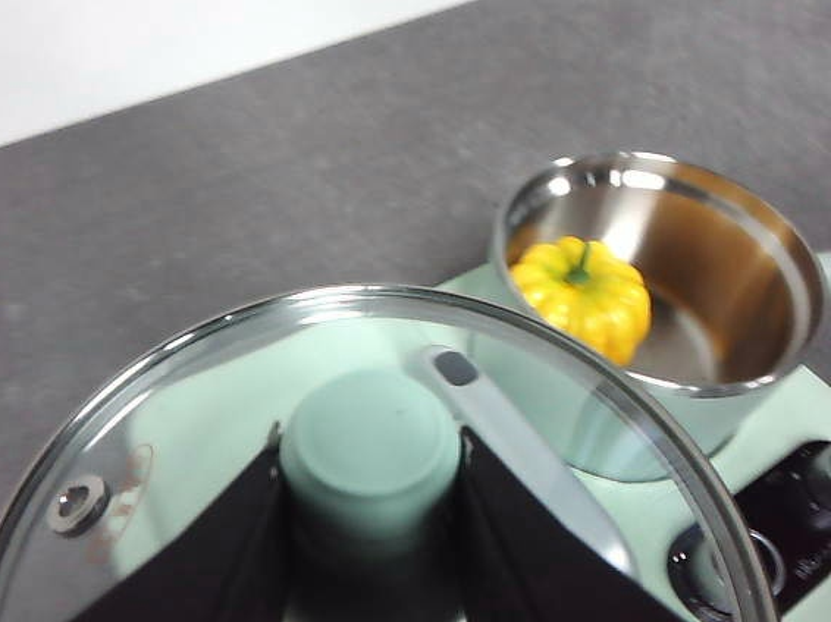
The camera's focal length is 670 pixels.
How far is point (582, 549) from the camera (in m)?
0.081
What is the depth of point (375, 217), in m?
0.541
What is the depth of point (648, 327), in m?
0.373
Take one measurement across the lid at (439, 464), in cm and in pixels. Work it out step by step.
Physical span ≈ 15.0 cm
Edges: (35, 464), (708, 464)
Apparent span = 708 − 35 = 673 px
